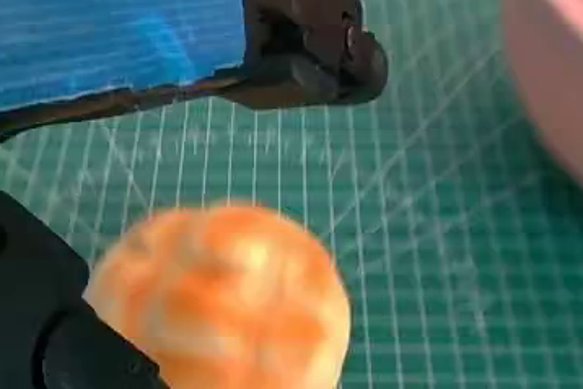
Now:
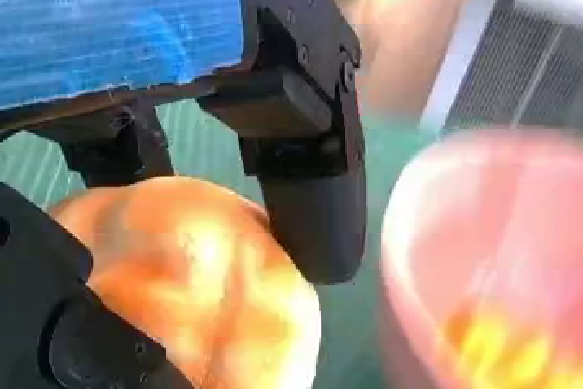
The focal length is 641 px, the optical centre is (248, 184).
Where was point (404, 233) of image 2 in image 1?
out of view
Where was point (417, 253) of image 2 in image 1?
out of view
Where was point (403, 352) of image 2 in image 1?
[539, 25]
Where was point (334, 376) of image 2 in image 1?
[452, 95]
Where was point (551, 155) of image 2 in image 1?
out of view
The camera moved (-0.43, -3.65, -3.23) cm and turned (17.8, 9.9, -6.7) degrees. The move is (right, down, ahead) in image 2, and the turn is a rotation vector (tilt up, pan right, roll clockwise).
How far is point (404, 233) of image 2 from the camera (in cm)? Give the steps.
Match in image 1: out of view, so can't triangulate
Estimated depth ≈ 25.5 cm
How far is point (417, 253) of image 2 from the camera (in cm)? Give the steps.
Match in image 1: out of view, so can't triangulate
Estimated depth ≈ 28.4 cm
